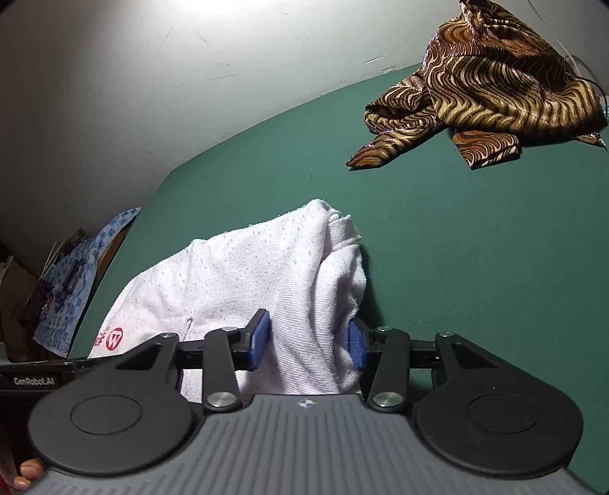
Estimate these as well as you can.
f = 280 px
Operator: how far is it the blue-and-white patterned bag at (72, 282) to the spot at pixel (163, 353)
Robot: I'd say 811 millimetres.
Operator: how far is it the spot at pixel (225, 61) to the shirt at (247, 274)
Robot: I'd say 511 millimetres.
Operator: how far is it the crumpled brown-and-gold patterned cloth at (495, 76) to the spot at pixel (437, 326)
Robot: I'd say 235 millimetres.
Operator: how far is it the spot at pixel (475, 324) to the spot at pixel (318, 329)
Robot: I'd say 90 millimetres.
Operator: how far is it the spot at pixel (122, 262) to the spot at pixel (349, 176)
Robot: I'd say 420 millimetres.
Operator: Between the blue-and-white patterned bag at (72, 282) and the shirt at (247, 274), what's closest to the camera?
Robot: That's the shirt.
